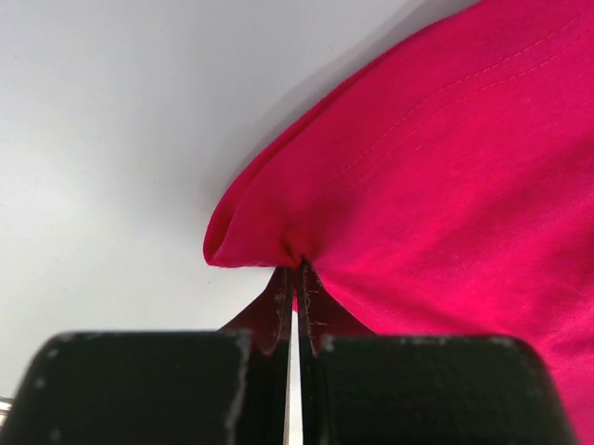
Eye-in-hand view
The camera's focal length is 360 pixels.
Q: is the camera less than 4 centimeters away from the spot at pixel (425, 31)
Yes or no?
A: no
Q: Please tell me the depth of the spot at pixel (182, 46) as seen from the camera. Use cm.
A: 9 centimeters.
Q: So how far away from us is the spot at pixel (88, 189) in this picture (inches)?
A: Maybe 4 inches.
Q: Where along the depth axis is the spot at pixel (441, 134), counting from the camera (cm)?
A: It's 11 centimeters away.
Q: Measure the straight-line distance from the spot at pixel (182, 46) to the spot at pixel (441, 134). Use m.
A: Close to 0.08 meters.
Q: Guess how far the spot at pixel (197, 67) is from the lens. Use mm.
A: Maybe 92 millimeters.
